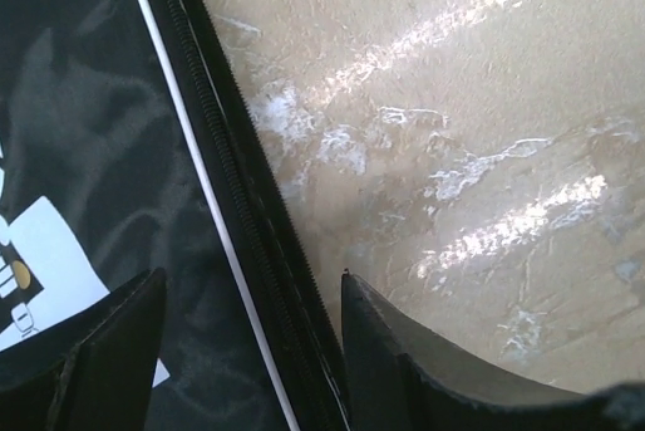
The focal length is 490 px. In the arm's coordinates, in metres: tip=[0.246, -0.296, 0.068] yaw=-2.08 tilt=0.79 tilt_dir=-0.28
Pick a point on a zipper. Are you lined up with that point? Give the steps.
Zipper: pixel (309, 339)
Where the gripper would land if it went straight down: (276, 262)
Offset right in the image ≈ 0.012 m
Offset up in the image ≈ -0.031 m
Image right, in the arm's axes = (cos(yaw), sin(yaw)) = (cos(-2.08), sin(-2.08)) = (-0.487, -0.873)
Image up, in the arm's axes = (-sin(yaw), cos(yaw)) = (0.873, -0.487)
Move = offset right × image right + offset up × image up = 0.012 × (-0.487, -0.873) + (-0.031) × (0.873, -0.487) = (-0.033, 0.005) m
Target = tip + move = (0.246, -0.296) + (-0.033, 0.005) = (0.213, -0.291) m
Distance to move = √((-0.033)² + 0.005²) = 0.033 m
Lined up (within 0.02 m)? 0.033 ≥ 0.02, so no
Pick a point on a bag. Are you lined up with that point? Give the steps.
Bag: pixel (65, 147)
Where the gripper would land if it went straight down: (276, 262)
Offset right in the image ≈ -0.081 m
Offset up in the image ≈ 0.042 m
Image right, in the arm's axes = (cos(yaw), sin(yaw)) = (cos(-2.08), sin(-2.08)) = (-0.487, -0.873)
Image up, in the arm's axes = (-sin(yaw), cos(yaw)) = (0.873, -0.487)
Move = offset right × image right + offset up × image up = -0.081 × (-0.487, -0.873) + 0.042 × (0.873, -0.487) = (0.076, 0.050) m
Target = tip + move = (0.246, -0.296) + (0.076, 0.050) = (0.322, -0.246) m
Distance to move = √(0.076² + 0.050²) = 0.091 m
Lined up (within 0.02 m)? 0.091 ≥ 0.02, so no
